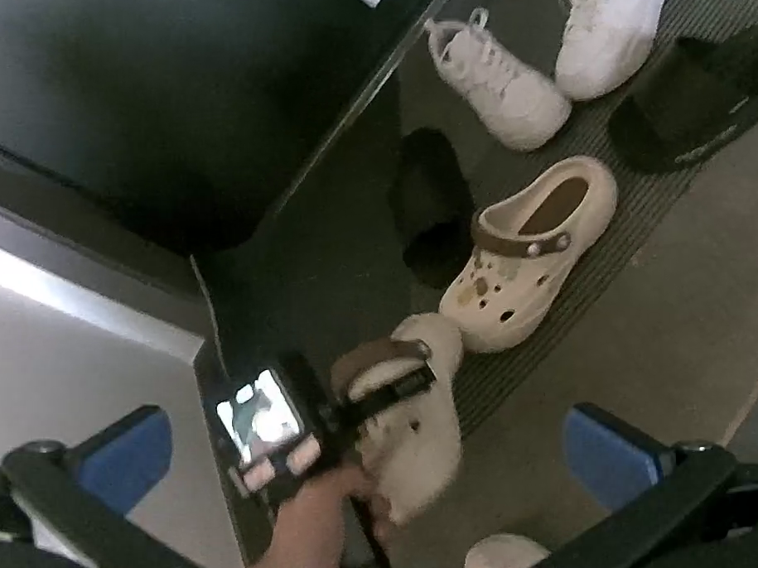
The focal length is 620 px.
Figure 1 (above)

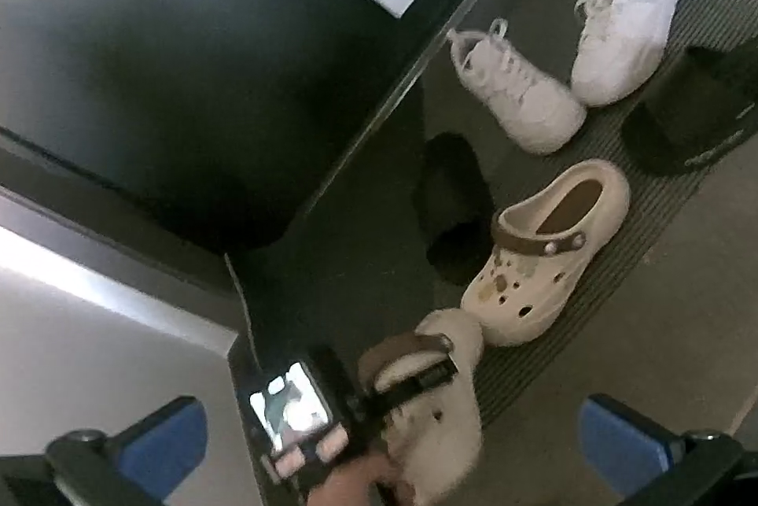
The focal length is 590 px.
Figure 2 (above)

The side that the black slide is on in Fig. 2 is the right.
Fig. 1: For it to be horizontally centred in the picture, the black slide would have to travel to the left.
